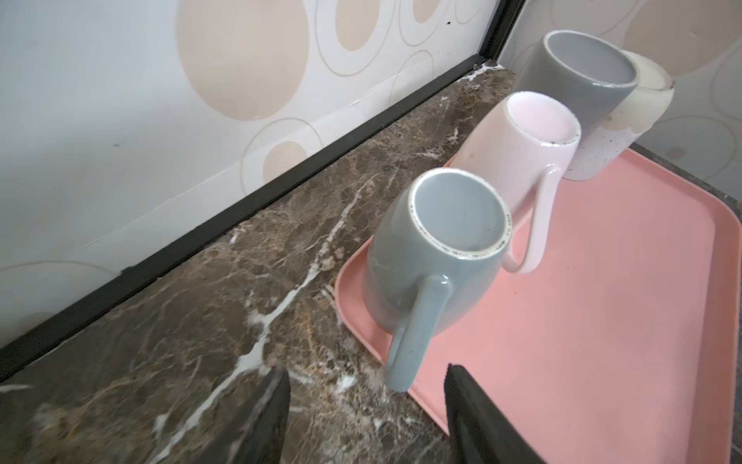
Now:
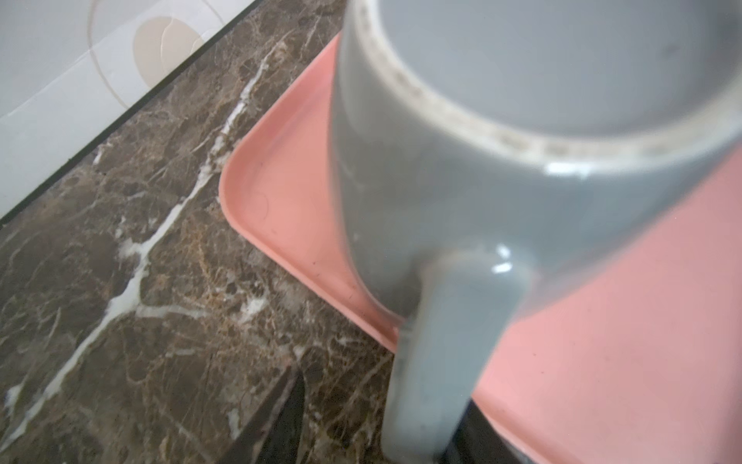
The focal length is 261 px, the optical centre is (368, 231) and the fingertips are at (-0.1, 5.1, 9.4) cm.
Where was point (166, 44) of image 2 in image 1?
[284, 157]
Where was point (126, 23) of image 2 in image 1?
[268, 144]
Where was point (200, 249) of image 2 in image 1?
[308, 329]
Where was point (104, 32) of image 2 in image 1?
[254, 149]
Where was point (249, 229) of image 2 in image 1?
[350, 323]
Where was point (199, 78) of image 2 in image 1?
[311, 193]
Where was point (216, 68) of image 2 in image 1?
[324, 189]
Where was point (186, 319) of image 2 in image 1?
[297, 383]
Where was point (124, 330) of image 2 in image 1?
[249, 383]
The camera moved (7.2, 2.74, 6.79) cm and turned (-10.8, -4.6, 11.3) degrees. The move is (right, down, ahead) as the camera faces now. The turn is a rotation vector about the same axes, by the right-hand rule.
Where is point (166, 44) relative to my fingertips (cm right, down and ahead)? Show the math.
Match in image 1: (284, 157)
Lens distortion: small
Corrected for the turn = (284, 157) rotated by (10.8, 4.6, -11.3) degrees = (283, 120)
Disparity in x = 283 - 166 = 117 px
Pixels from centre = 283 - 368 = -85 px
Depth = (focal length * move right - pixels from centre * move ahead) / disparity = (261 * 7.2 - (-85) * 6.79) / 117 = (1879.2 - (-577.15)) / 117 = 2456.35 / 117 = 21.0 cm
Right of the camera ≈ -16.3 cm
Down from the camera ≈ -14.1 cm
Offset = (right, down, depth) - fingertips = (-16.3, -14.1, 21.0) - (-0.1, 5.1, 9.4) = (-16.2, -19.2, 11.6) cm
Is that point where the fingertips would close? no
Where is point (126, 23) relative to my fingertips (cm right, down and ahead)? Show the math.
Match in image 1: (268, 144)
Lens distortion: small
Corrected for the turn = (268, 144) rotated by (10.8, 4.6, -11.3) degrees = (264, 110)
Disparity in x = 264 - 126 = 138 px
Pixels from centre = 264 - 368 = -104 px
Depth = (focal length * move right - pixels from centre * move ahead) / disparity = (261 * 7.2 - (-104) * 6.79) / 138 = (1879.2 - (-706.16)) / 138 = 2585.36 / 138 = 18.7 cm
Right of the camera ≈ -17.4 cm
Down from the camera ≈ -14.0 cm
Offset = (right, down, depth) - fingertips = (-17.4, -14.0, 18.7) - (-0.1, 5.1, 9.4) = (-17.3, -19.1, 9.3) cm
Is that point where the fingertips would close? no
